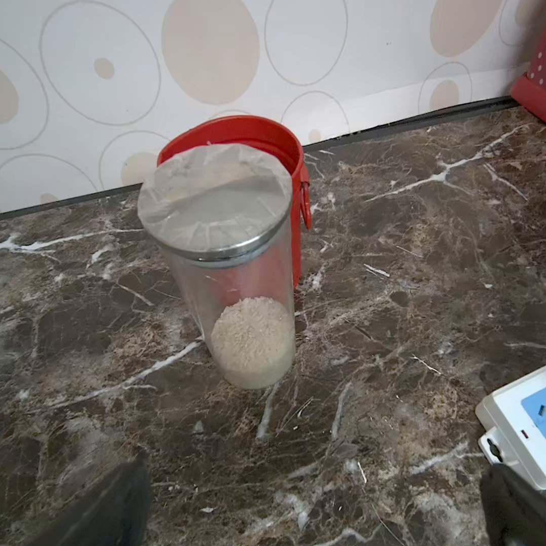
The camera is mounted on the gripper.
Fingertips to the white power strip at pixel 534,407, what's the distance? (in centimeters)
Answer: 20.0
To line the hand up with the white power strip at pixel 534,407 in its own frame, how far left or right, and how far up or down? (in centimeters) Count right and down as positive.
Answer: 14.8, 8.1
